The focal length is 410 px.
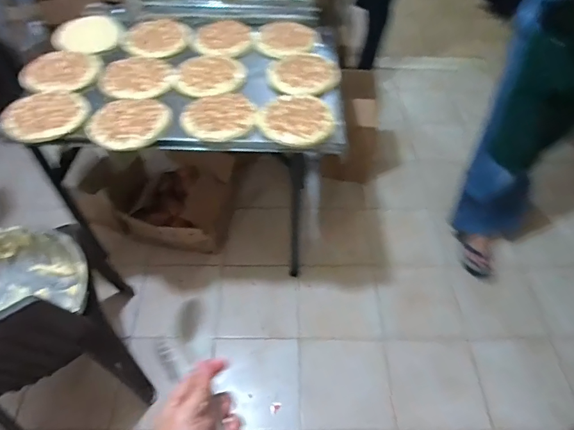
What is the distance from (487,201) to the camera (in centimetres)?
164.7

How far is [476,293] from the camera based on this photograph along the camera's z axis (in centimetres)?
157.5

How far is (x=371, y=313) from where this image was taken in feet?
4.87

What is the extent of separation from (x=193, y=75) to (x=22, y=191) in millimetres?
1136

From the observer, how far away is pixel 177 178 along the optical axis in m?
1.68

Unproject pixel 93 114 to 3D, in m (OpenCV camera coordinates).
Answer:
(-0.528, -0.273, 1.112)

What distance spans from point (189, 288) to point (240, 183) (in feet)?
1.56

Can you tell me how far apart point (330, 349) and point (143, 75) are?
1.10 metres

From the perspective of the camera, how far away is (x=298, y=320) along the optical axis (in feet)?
5.03

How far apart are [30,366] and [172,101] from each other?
30.27 inches

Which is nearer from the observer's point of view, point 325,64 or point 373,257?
point 325,64

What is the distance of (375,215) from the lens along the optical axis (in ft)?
6.21

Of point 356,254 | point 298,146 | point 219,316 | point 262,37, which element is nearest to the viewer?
point 298,146

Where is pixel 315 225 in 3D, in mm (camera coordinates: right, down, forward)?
(120, 45, 1724)

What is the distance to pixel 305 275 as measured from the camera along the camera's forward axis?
1627mm

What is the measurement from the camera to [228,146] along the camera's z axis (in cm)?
109.3

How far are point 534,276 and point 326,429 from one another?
1009mm

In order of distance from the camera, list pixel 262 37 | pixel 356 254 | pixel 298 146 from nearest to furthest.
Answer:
pixel 298 146 < pixel 262 37 < pixel 356 254

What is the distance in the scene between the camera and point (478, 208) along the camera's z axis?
1674mm

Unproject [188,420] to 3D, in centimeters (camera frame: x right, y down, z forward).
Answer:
(-8.5, 17.6, 35.0)

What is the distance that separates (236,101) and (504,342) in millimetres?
1238

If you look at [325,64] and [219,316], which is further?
[219,316]

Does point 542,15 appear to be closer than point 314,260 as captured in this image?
Yes
